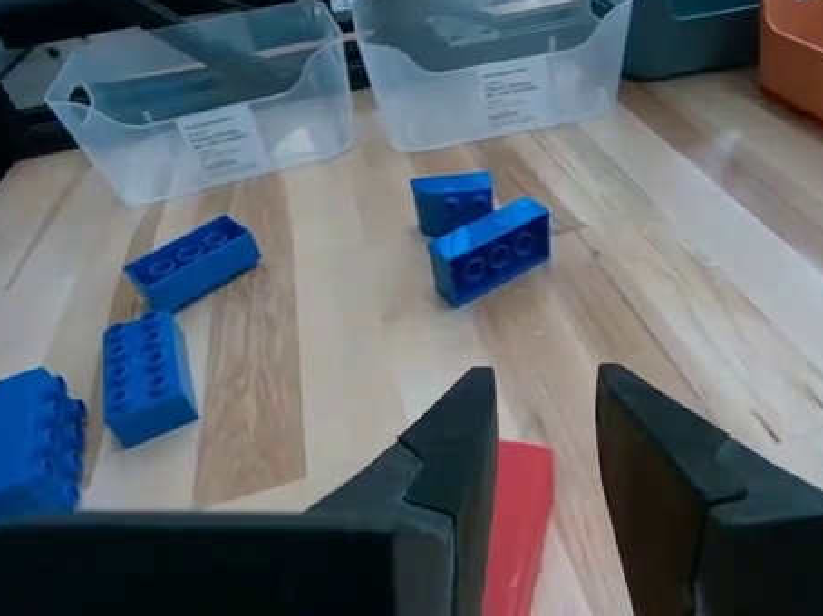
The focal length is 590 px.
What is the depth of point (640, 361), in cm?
26.6
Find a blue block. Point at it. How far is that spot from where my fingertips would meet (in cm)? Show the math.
Where the fingertips would meet: at (543, 396), depth ~ 10.9 cm
Blue block: at (209, 254), depth ~ 32.4 cm
Ahead = object depth - fingertip depth = 32.4 - 10.9 = 21.5 cm
Right of the fingertips ~ -16.3 cm
Down from the fingertips ~ -4.1 cm
Total distance = sqrt(ahead**2 + right**2 + down**2) = sqrt(21.5**2 + (-16.3)**2 + (-4.1)**2) = 27.3 cm
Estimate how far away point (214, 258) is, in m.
0.33
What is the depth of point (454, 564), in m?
0.07
